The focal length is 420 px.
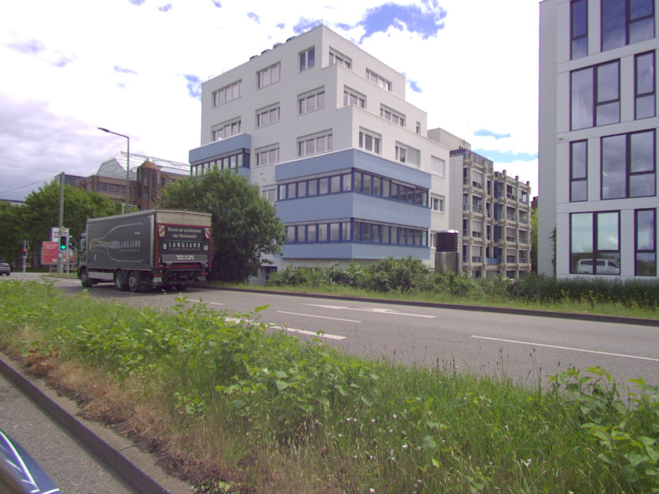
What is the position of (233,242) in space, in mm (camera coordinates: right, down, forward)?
(-4883, -222, 21552)

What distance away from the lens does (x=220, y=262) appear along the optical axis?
17.9 metres

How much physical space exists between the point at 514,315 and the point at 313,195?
31319mm

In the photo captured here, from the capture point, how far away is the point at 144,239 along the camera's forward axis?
58.2ft

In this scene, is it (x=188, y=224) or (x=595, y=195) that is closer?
(x=188, y=224)

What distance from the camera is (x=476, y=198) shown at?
60952 millimetres

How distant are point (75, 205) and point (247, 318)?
68.8 meters

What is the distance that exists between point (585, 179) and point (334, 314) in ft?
52.8

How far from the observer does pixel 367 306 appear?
41.7ft

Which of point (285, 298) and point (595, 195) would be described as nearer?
point (285, 298)

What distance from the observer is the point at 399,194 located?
3553 cm

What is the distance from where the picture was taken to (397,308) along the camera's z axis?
1205cm

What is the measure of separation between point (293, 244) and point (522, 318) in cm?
2680

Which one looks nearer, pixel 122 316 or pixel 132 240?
pixel 122 316

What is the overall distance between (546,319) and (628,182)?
13.4 m

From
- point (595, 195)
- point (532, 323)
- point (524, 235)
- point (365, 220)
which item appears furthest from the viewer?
point (524, 235)

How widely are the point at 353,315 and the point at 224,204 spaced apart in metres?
12.2

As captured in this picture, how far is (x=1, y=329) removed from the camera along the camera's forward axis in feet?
22.7

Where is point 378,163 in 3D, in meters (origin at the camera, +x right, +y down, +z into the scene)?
(3.92, -6.47, 33.18)

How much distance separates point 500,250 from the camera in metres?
67.5

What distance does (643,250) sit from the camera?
721 inches

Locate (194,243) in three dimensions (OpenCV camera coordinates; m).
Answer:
(-5.53, -0.12, 17.47)

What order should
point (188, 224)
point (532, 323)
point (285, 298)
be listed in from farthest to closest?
point (188, 224)
point (285, 298)
point (532, 323)
